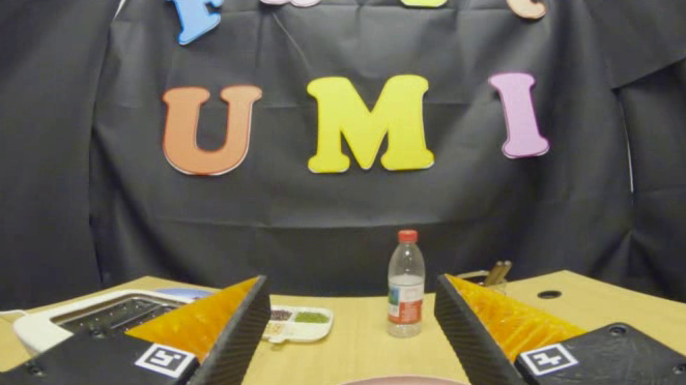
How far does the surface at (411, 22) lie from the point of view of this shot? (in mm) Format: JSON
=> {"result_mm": 901}
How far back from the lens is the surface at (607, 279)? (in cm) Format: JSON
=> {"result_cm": 82.8}
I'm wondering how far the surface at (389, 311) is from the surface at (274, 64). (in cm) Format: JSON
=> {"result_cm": 82.9}
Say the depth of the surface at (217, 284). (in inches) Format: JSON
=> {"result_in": 35.6}
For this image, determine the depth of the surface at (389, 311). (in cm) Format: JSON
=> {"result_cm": 54.9}
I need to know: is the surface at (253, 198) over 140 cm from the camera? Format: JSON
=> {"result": false}
